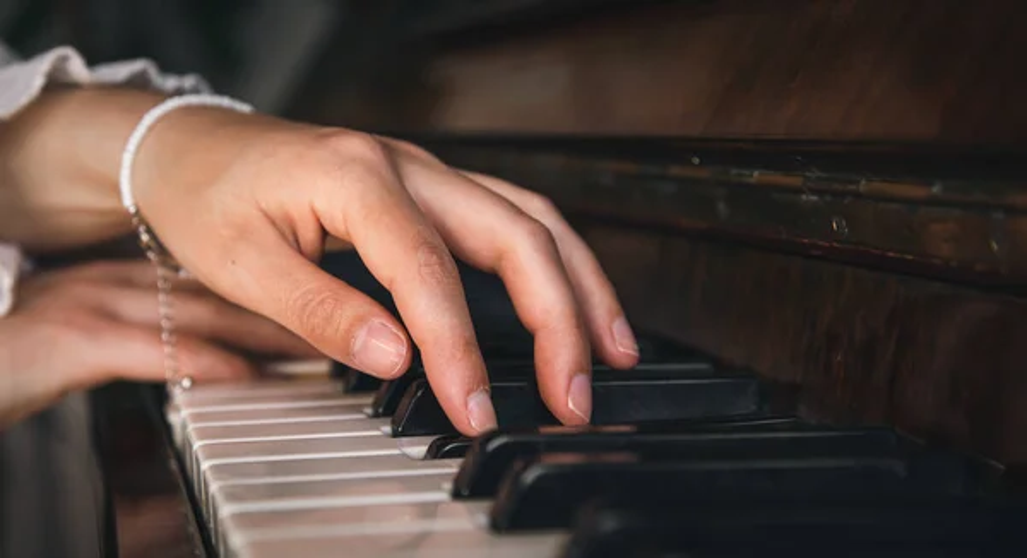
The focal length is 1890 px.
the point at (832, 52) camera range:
44 cm.
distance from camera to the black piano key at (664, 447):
37 cm.
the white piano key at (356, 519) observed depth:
36 cm.
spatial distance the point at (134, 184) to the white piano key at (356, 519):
22 cm.
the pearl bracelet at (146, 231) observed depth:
55 cm.
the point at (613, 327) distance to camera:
47 cm.
